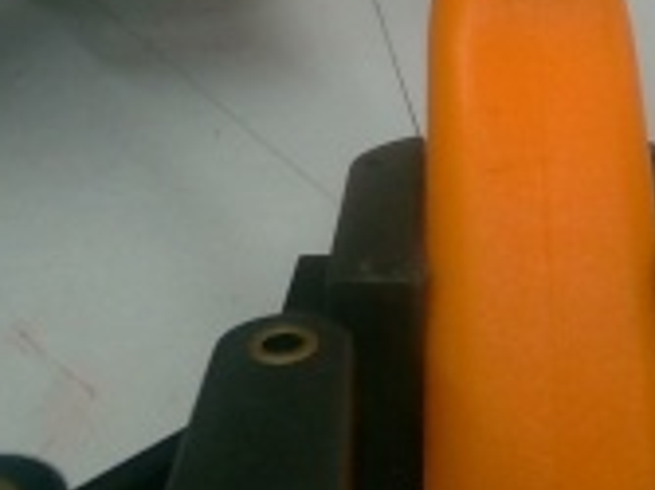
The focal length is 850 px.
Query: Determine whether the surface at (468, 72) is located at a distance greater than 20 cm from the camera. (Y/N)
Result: N
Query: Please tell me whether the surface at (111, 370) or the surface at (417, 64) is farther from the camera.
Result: surface at (417, 64)
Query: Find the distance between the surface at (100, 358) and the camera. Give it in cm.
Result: 24.9
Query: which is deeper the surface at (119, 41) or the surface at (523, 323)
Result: surface at (119, 41)
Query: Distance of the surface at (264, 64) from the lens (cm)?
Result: 30.8
